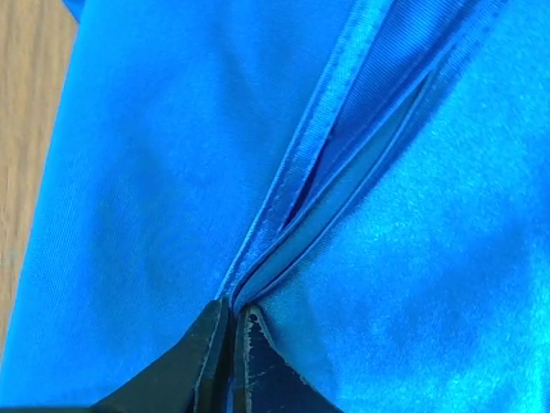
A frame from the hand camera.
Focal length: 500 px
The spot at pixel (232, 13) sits 5.3 inches from the camera.
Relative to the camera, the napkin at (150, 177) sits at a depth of 5.5 inches.
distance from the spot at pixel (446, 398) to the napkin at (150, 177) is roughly 4.2 inches
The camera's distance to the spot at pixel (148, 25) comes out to 5.4 inches.
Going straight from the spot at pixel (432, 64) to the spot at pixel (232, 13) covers 2.1 inches.
